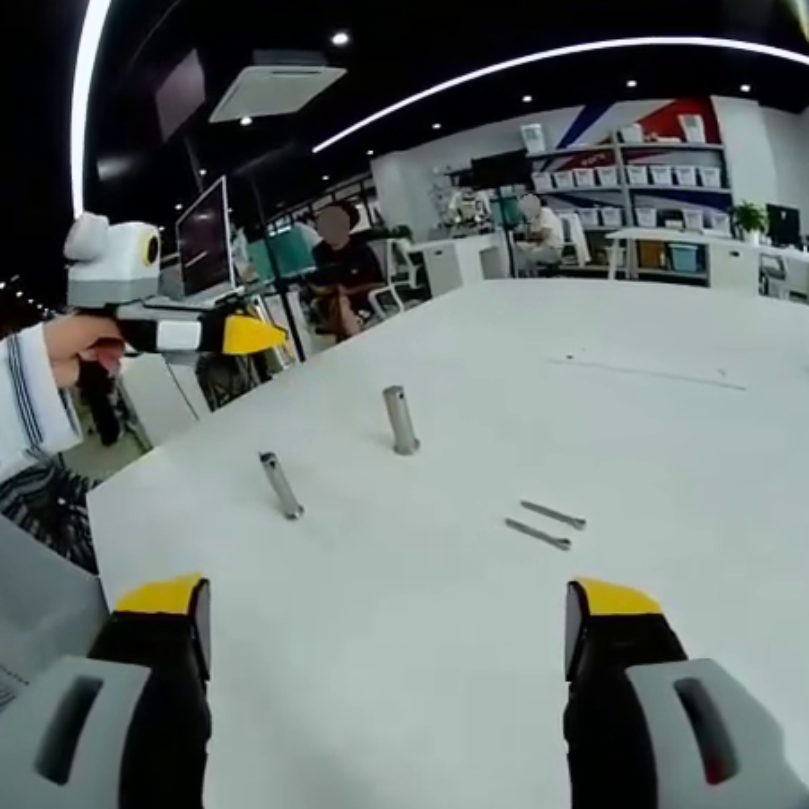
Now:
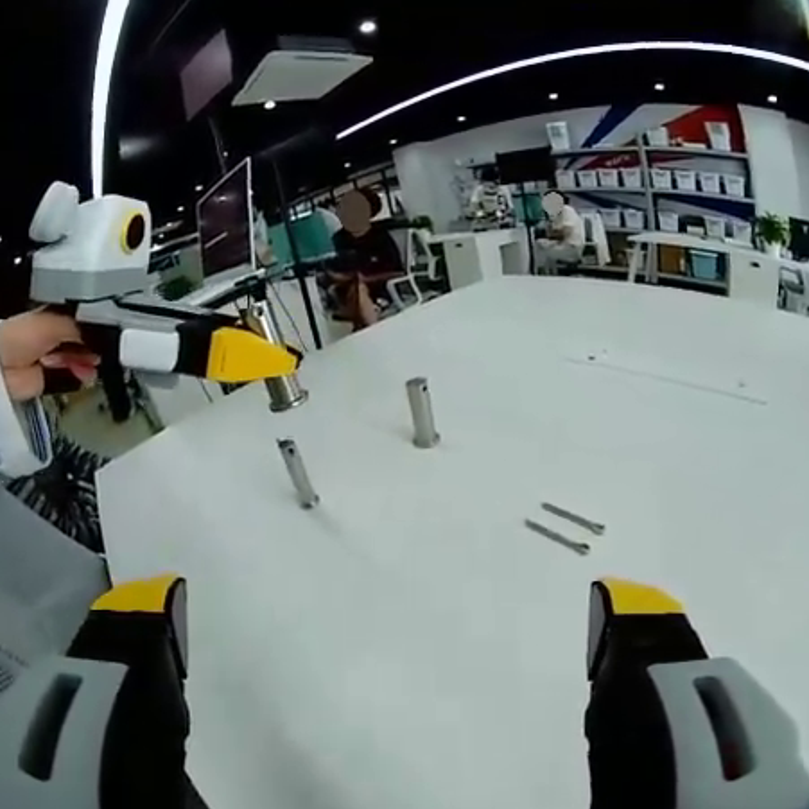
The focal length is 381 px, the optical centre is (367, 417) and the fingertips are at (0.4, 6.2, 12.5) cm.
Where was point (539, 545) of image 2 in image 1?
[520, 543]
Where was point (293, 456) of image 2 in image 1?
[274, 469]
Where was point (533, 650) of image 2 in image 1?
[514, 648]
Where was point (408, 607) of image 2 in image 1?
[391, 609]
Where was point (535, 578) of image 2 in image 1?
[515, 579]
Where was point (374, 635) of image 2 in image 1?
[359, 638]
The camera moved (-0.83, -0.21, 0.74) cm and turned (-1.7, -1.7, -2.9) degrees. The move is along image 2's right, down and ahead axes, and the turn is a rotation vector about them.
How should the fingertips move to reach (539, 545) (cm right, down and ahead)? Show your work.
Same point in image 1: (520, 543)
Lens distortion: too large to triangulate
Depth ~ 22.2 cm
Right of the camera ~ 11.3 cm
Down from the camera ~ 8.4 cm
From the fingertips = (right, down, depth) - fingertips = (11.3, 8.4, 22.2) - (0.4, 6.2, 12.5) = (10.9, 2.2, 9.7) cm
Is that point where the fingertips would close? no
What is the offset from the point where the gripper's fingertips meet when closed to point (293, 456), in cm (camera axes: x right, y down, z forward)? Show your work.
Same point in image 1: (274, 469)
Lens distortion: small
Corrected for the turn = (274, 469) rotated by (1.7, 1.7, 2.9) degrees = (284, 453)
Parallax in x = 284 - 293 = -9 px, too small to triangulate
Depth ~ 29.0 cm
Right of the camera = (x - centre x) * depth / focal length = (293 - 367) * 29.0 / 381 = -5.6 cm
Down from the camera = (y - centre y) * depth / focal length = (456 - 417) * 29.0 / 381 = 3.0 cm
From the fingertips = (right, down, depth) - fingertips = (-5.6, 3.0, 29.0) - (0.4, 6.2, 12.5) = (-6.0, -3.2, 16.5) cm
Is that point where the fingertips would close? no
